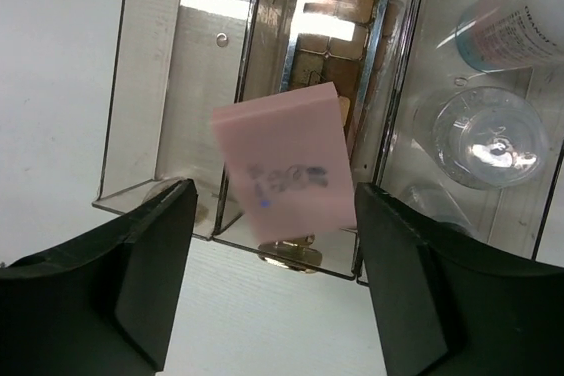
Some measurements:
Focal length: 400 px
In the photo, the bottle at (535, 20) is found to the right of the gripper.
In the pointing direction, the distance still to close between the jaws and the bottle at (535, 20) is 0.030 metres.
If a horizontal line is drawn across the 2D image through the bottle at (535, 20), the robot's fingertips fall below it.
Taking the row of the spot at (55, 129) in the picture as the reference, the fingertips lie below it.
